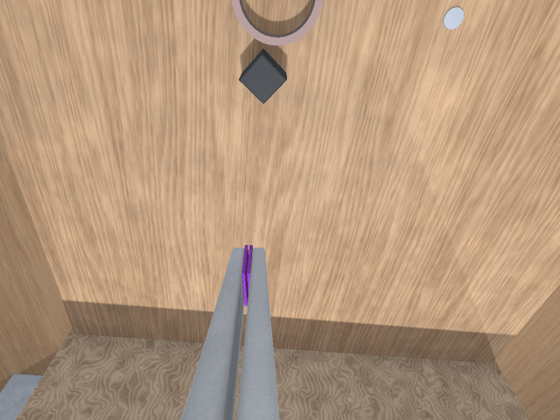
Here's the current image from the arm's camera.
From the lens, the surface at (220, 193) is about 478 millimeters away.
From the lens, the cube at (263, 76) is about 352 millimeters away.
From the lens, the coin at (453, 17) is about 352 millimeters away.
From the lens, the surface at (283, 290) is about 592 millimeters away.
From the lens, the surface at (85, 332) is about 660 millimeters away.
From the lens, the surface at (370, 374) is about 666 millimeters away.
Of the surface at (413, 22) and the surface at (352, 376), the one with the larger depth is the surface at (352, 376).
The image puts the surface at (193, 69) at a depth of 383 millimeters.
